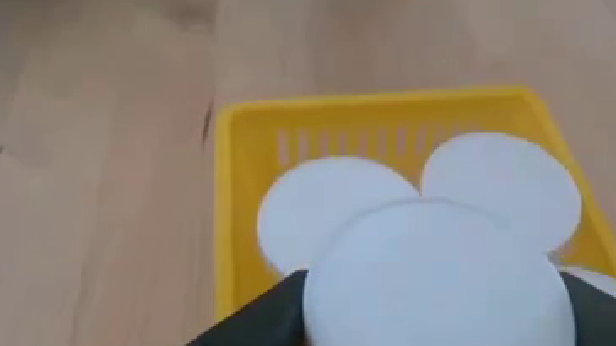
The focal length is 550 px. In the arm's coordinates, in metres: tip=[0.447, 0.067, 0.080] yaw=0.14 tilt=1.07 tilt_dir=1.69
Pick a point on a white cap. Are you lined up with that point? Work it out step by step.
White cap: at (439, 309)
Spot straight below the gripper: (428, 304)
Error right in the picture ≈ -0.002 m
Error up in the picture ≈ -0.014 m
Picture right, in the arm's axes = (cos(yaw), sin(yaw)) = (cos(0.14), sin(0.14)) = (0.990, 0.140)
Picture up, in the arm's axes = (-sin(yaw), cos(yaw)) = (-0.140, 0.990)
Move = error right · picture right + error up · picture up = -0.002 · (0.990, 0.140) + (-0.014) · (-0.140, 0.990) = (0.000, -0.014) m
Target = tip + move = (0.447, 0.067) + (0.000, -0.014) = (0.447, 0.053) m
Distance to move = √(0.000² + (-0.014)²) = 0.014 m
Lined up (within 0.02 m)? 0.014 < 0.02, so yes
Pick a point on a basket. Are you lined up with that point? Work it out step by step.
Basket: at (387, 129)
Spot straight below the gripper: (428, 304)
Error right in the picture ≈ -0.006 m
Error up in the picture ≈ 0.090 m
Picture right, in the arm's axes = (cos(yaw), sin(yaw)) = (cos(0.14), sin(0.14)) = (0.990, 0.140)
Picture up, in the arm's axes = (-sin(yaw), cos(yaw)) = (-0.140, 0.990)
Move = error right · picture right + error up · picture up = -0.006 · (0.990, 0.140) + 0.090 · (-0.140, 0.990) = (-0.019, 0.088) m
Target = tip + move = (0.447, 0.067) + (-0.019, 0.088) = (0.428, 0.155) m
Distance to move = √((-0.019)² + 0.088²) = 0.090 m
Lined up (within 0.02 m)? 0.090 ≥ 0.02, so no
